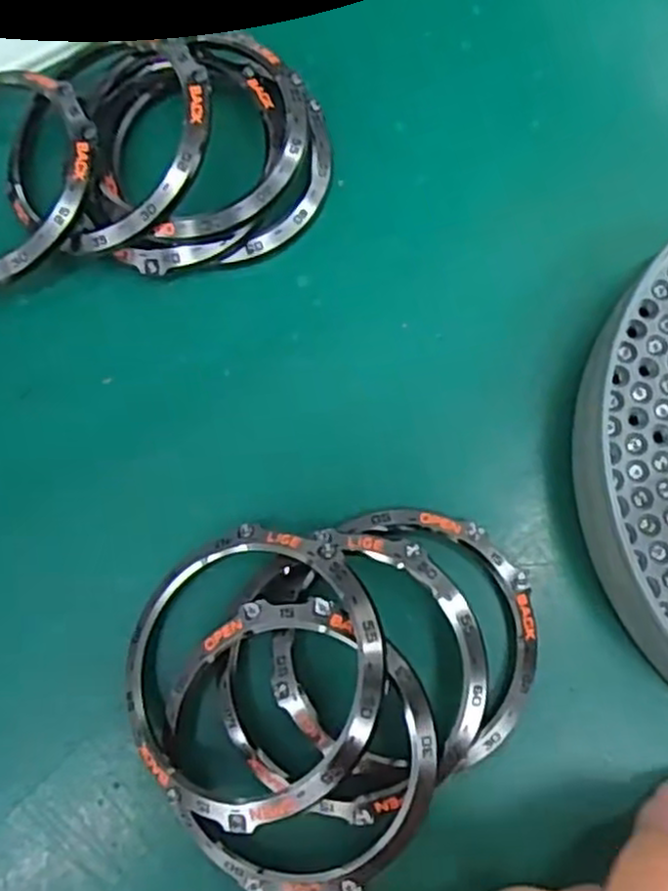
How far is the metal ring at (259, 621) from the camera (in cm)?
12.7
